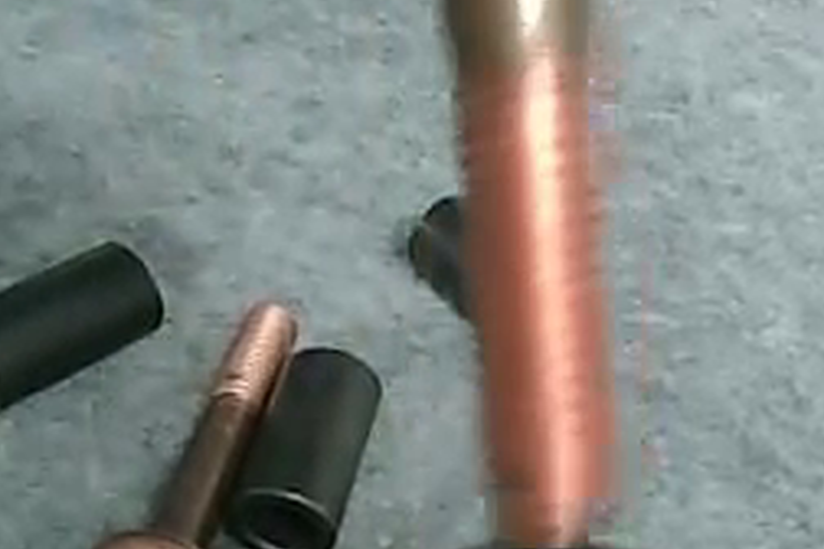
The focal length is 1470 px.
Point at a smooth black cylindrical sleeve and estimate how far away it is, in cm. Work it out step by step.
Pixel: (17, 341)
Endpoints: (23, 278), (71, 374)
Size in pixels = sqrt((71 - 23)^2 + (374 - 278)^2) = 107 px
Actual size ≈ 1.8 cm
Depth = focal length * actual size / size in pixels = 1470 * 1.8 / 107 = 24.7 cm
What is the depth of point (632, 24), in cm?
39.1
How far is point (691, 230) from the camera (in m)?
0.33
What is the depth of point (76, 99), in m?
0.31
